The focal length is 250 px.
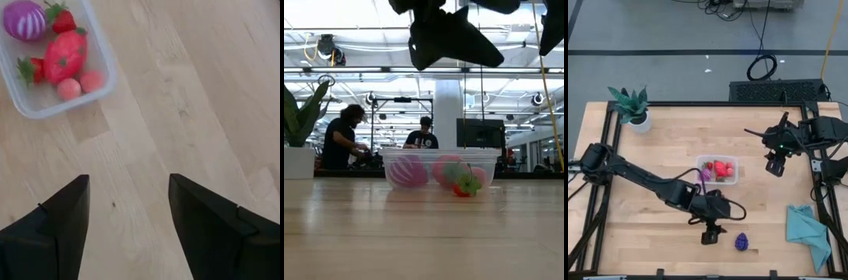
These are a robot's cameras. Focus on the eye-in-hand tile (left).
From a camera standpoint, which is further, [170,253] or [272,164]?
[272,164]

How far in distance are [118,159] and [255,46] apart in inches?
9.92

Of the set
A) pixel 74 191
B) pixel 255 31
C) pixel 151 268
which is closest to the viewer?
pixel 74 191

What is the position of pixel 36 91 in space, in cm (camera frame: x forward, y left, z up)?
(31.8, 13.9, 6.5)

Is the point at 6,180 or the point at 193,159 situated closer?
the point at 6,180

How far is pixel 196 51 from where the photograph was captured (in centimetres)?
36.5

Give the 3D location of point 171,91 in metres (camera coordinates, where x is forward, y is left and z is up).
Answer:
(0.352, -0.041, 0.066)

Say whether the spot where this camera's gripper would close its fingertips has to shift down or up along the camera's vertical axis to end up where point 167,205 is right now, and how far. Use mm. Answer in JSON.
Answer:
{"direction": "down", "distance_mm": 66}

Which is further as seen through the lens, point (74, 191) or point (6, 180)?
point (6, 180)

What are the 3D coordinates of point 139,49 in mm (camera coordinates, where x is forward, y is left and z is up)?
(351, 2, 126)

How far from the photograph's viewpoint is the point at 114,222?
0.320 m

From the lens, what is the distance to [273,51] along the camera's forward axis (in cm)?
38.4

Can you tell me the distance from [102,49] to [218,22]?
188 mm

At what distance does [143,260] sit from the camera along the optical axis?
321mm

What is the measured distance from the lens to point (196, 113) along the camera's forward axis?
0.355 meters

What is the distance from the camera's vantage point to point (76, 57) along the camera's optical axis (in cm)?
29.3

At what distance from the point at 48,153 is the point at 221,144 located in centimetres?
23.2

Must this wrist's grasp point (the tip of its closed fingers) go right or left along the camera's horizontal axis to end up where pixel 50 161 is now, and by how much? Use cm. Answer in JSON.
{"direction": "left", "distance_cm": 11.1}

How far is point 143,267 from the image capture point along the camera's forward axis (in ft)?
1.050

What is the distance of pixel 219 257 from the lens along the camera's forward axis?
0.230 ft

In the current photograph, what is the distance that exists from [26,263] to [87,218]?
0.172ft

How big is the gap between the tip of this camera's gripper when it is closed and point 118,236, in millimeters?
235

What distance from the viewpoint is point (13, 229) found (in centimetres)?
5.7

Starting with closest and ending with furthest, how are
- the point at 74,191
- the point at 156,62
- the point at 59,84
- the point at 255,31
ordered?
the point at 74,191, the point at 59,84, the point at 156,62, the point at 255,31

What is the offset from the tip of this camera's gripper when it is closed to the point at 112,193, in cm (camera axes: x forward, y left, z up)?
(21.3, 3.1, -5.1)

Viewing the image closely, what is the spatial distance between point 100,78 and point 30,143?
4.84 inches

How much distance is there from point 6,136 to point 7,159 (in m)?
0.031
